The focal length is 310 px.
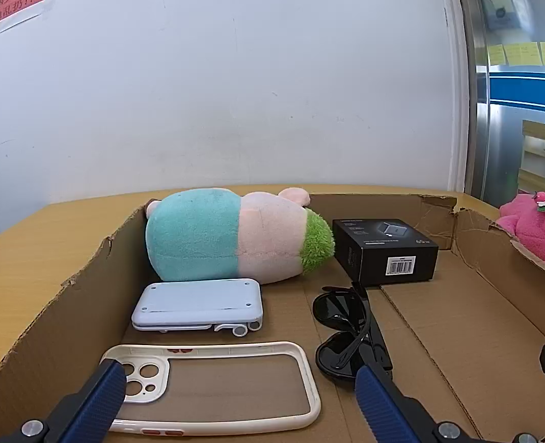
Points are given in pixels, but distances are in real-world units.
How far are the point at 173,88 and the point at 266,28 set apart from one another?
0.972 feet

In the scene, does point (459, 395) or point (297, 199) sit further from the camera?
point (297, 199)

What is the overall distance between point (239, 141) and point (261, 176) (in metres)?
0.112

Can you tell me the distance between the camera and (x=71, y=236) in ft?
1.557

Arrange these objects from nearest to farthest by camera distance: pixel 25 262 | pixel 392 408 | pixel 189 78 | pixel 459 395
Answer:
pixel 392 408
pixel 459 395
pixel 25 262
pixel 189 78

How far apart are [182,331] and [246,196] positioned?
13.6cm

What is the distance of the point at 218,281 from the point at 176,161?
24.38 inches

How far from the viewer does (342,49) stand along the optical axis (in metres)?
0.769

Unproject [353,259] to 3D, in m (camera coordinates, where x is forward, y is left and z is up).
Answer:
(0.314, -0.084, -0.037)

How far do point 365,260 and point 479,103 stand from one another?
92.5 cm

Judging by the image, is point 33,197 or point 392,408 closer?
point 392,408

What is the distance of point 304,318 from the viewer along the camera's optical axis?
0.253m

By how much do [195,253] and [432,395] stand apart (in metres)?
0.219

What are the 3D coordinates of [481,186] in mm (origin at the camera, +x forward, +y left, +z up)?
(897, -717, 150)

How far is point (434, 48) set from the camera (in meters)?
0.789

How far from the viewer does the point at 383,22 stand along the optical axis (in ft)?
2.474

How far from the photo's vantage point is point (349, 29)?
75.3 cm

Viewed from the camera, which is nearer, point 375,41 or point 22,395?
point 22,395

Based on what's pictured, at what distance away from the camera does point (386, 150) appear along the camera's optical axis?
2.857ft

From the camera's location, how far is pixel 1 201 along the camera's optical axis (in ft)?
2.411

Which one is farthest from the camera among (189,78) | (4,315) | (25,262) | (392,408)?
(189,78)

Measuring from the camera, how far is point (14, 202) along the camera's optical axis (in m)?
0.746

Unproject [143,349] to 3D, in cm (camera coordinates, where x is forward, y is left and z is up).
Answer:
(19.5, 9.1, -9.0)
